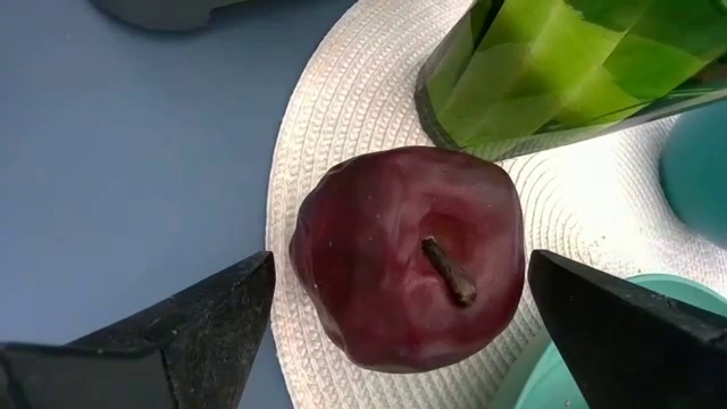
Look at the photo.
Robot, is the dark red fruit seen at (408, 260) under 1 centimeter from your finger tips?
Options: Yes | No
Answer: No
